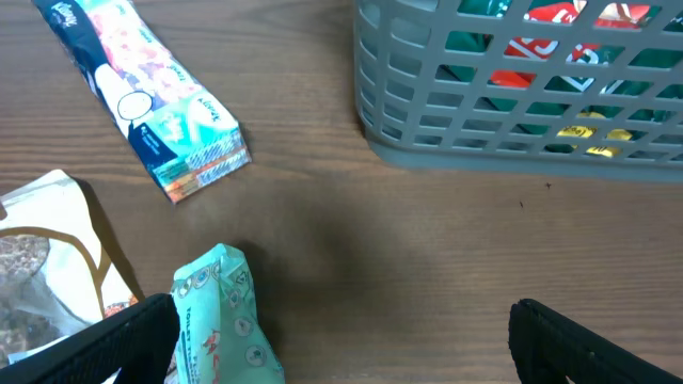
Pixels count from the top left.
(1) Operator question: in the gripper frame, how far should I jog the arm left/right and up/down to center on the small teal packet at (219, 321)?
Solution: 6.8 cm left; 7.6 cm down.
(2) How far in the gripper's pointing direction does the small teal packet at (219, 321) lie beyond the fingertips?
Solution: 6.9 cm.
